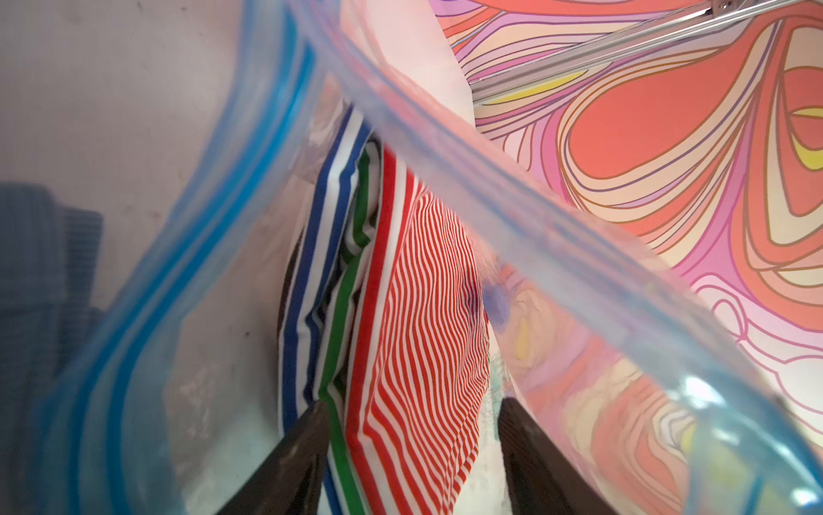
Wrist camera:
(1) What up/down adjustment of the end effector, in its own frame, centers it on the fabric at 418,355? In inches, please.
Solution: Down 2 in.
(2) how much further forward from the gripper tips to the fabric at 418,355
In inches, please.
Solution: 3 in.
